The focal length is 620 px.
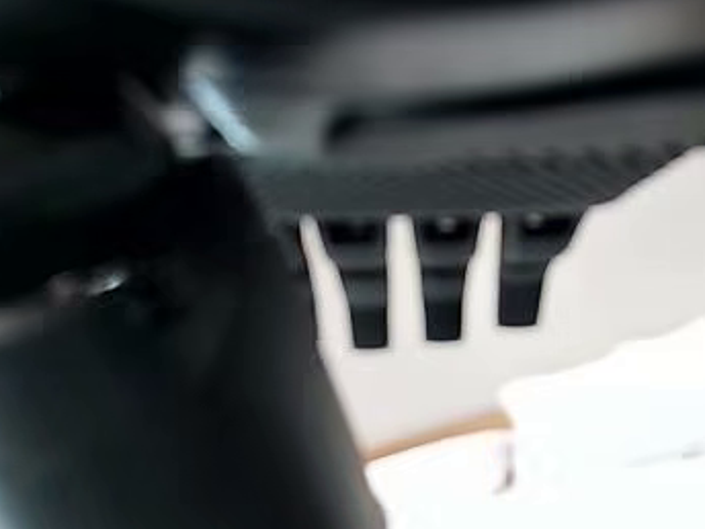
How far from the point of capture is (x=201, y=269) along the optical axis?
7.2cm

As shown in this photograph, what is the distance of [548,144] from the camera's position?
0.214 feet

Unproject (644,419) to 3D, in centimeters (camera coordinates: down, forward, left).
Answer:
(33.1, 123.9, -63.3)

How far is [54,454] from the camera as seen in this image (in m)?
0.069

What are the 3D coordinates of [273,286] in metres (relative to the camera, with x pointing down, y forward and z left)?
(0.003, 0.075, 0.009)

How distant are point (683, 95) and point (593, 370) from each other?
1422mm

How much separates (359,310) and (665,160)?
3.23 inches

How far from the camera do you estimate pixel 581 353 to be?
1453 mm

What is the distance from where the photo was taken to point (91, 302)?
68mm

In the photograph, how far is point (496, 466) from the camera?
1.424 metres

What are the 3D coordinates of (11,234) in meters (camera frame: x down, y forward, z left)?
(-0.002, 0.068, 0.034)

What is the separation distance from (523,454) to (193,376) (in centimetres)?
150.5

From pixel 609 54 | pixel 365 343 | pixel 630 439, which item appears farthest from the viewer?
pixel 630 439

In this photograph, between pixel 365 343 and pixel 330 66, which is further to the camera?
pixel 365 343

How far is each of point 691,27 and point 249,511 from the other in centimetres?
6.8

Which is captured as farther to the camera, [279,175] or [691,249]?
[691,249]

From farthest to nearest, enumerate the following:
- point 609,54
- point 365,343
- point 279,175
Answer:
point 365,343, point 279,175, point 609,54

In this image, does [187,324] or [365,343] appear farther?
[365,343]

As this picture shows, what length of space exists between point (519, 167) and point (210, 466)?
1.99 inches

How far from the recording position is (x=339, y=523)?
0.081 metres

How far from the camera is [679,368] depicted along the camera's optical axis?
1218 millimetres

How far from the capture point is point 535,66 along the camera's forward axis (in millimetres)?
58
